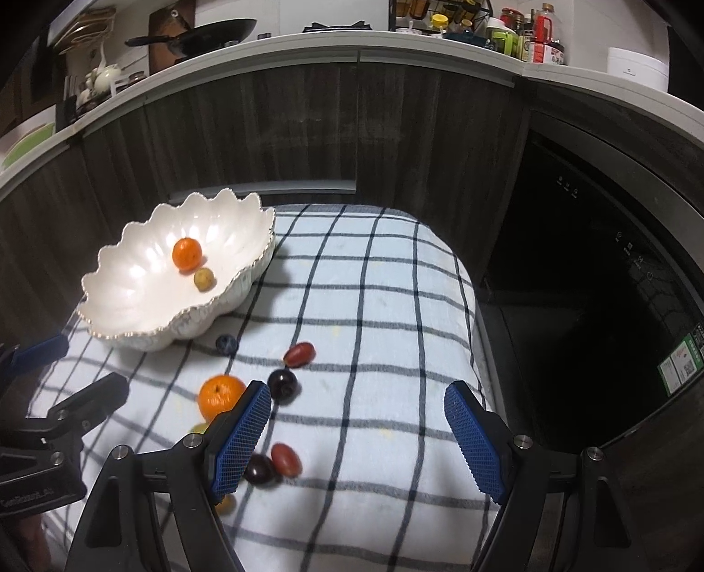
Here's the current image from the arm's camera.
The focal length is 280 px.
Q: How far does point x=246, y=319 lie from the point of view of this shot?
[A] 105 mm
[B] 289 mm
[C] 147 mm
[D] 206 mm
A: B
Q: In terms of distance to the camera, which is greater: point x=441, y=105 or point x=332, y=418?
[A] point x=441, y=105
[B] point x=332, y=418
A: A
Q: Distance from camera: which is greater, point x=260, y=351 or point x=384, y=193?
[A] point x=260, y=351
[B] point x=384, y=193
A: B
